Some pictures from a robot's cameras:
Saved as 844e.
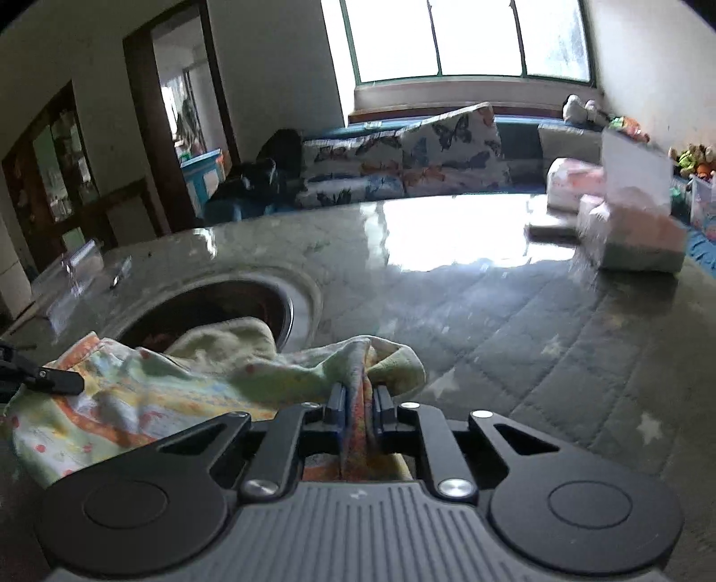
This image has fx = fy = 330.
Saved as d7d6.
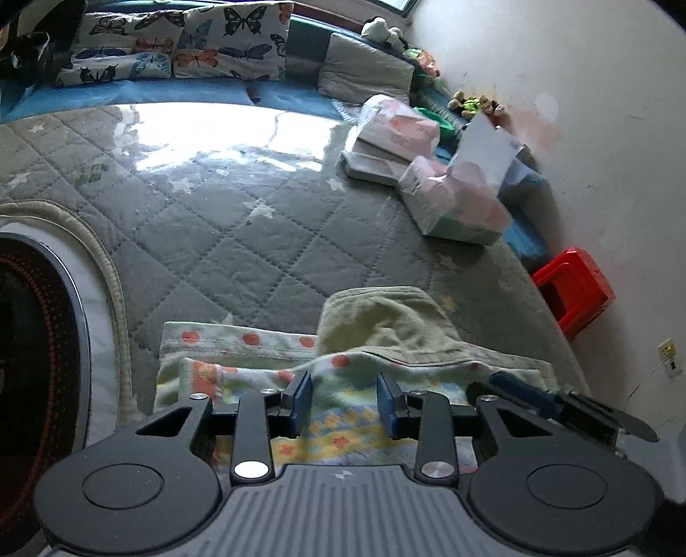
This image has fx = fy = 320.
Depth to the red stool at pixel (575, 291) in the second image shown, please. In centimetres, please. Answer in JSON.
{"value_cm": 108.0}
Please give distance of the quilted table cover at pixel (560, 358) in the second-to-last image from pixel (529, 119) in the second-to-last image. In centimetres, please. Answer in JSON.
{"value_cm": 205.4}
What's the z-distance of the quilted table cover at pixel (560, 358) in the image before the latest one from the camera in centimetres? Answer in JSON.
{"value_cm": 20.3}
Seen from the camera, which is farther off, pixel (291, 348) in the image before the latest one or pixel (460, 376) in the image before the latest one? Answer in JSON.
{"value": "pixel (291, 348) in the image before the latest one"}
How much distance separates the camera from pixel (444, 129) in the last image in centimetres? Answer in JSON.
{"value_cm": 155.1}
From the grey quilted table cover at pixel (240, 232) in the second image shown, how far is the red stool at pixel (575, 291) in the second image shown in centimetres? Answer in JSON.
{"value_cm": 133.9}
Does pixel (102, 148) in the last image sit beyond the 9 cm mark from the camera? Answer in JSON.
{"value": true}
